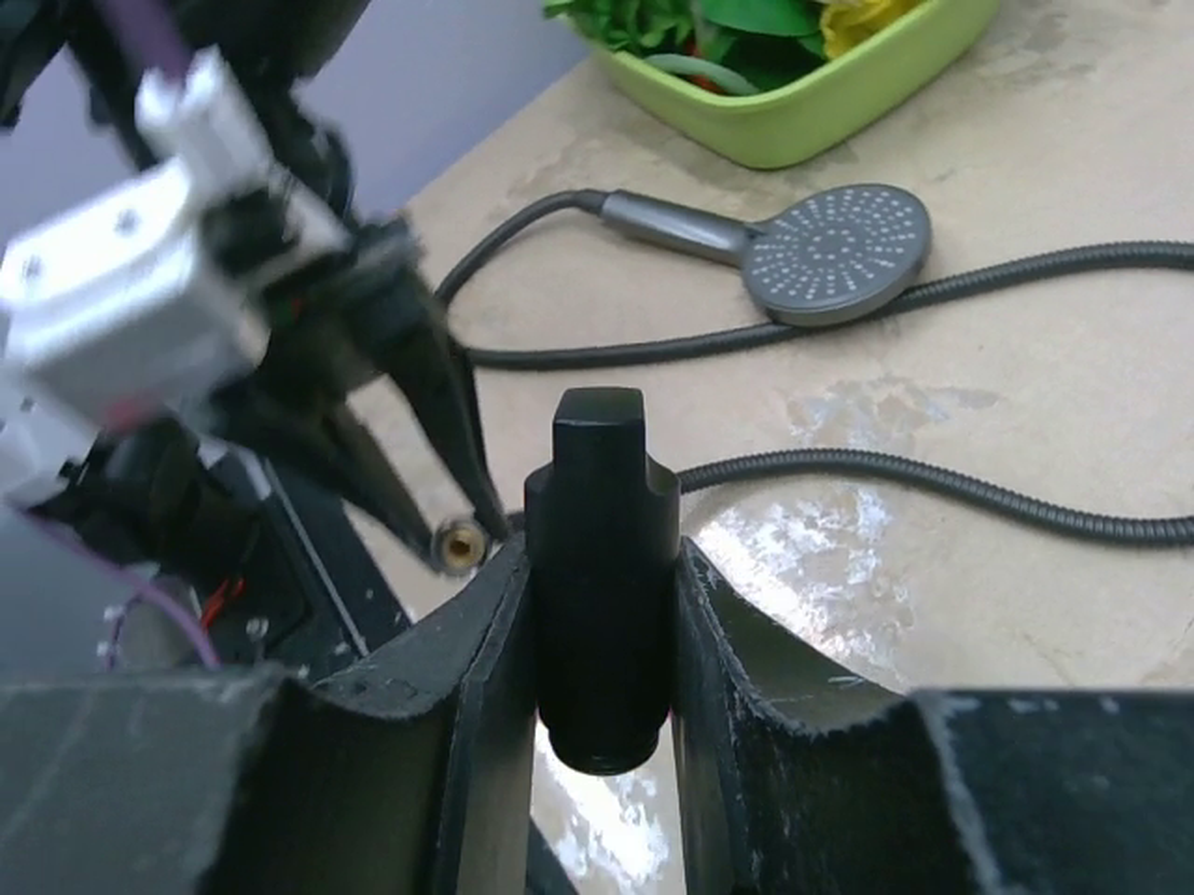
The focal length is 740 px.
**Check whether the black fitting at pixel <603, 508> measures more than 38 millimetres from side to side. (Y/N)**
N

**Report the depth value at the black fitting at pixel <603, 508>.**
108 millimetres

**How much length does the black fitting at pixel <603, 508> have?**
66 millimetres

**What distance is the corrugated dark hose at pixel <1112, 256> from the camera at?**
418 millimetres

